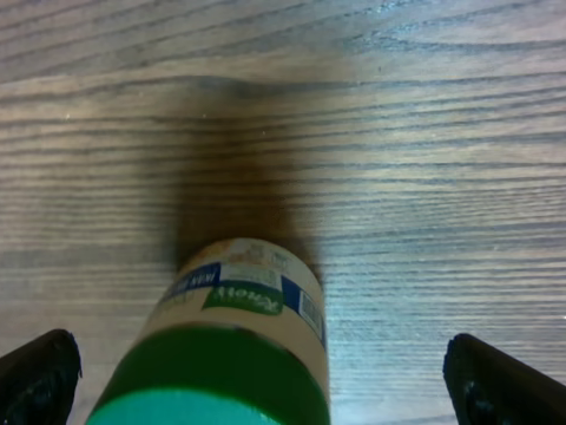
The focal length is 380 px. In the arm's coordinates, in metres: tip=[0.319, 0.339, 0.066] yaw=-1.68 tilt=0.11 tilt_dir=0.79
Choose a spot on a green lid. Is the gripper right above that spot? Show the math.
Green lid: at (205, 373)
Where the gripper would land: (263, 351)
Gap right in the image ~ -0.013 m
Gap up in the image ~ 0.000 m
Image right, in the arm's axes = (cos(yaw), sin(yaw)) = (cos(-1.68), sin(-1.68)) = (-0.109, -0.994)
Image up, in the arm's axes = (-sin(yaw), cos(yaw)) = (0.994, -0.109)
Move = gap right * image right + gap up * image up = -0.013 * (-0.109, -0.994) + 0.000 * (0.994, -0.109) = (0.001, 0.013) m
Target = tip + move = (0.319, 0.339) + (0.001, 0.013) = (0.320, 0.352) m
Length of the move = sqrt(0.001**2 + 0.013**2) = 0.013 m
Lined up (within 0.02 m)? 0.013 < 0.02, so yes
